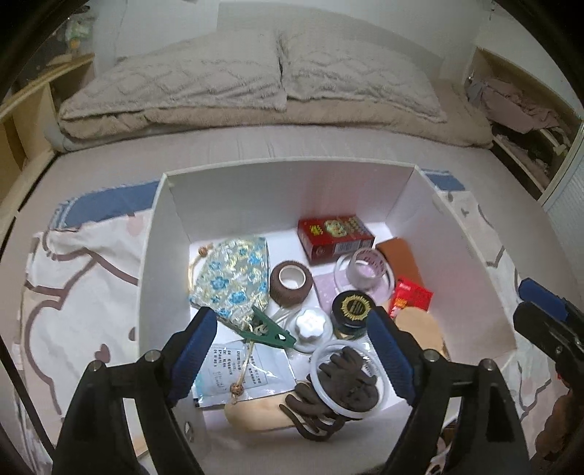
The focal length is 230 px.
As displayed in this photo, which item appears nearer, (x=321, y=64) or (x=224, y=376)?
(x=224, y=376)

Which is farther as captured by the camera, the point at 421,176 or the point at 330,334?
the point at 421,176

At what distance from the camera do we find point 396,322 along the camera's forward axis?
0.654 ft

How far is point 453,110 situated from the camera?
67.4cm

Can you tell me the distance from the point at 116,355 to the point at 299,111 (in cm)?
65.3

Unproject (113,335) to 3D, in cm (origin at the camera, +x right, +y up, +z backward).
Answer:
(-21.0, -10.1, -19.1)

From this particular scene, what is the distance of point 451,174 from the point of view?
50.8cm

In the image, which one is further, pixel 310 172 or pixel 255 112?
pixel 255 112

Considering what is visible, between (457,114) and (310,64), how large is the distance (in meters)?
0.743

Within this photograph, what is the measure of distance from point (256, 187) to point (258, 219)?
0.050 meters

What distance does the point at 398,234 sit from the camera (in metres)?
0.309

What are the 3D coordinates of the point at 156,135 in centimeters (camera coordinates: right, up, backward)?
(-35.5, 30.7, -46.2)

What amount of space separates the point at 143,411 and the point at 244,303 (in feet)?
0.572

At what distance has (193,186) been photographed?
20.6cm

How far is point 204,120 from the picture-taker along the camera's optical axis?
18.66 inches

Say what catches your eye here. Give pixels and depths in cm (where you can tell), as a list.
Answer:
- brown tape roll [291,283]: 23.7 cm
- brocade pouch [237,278]: 23.9 cm
- clear tape roll [365,272]
- bed [292,150]: 46.4 cm
- red carton [334,233]: 27.4 cm
- white box [157,255]: 15.9 cm

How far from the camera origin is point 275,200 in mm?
252

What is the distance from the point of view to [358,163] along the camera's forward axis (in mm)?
233
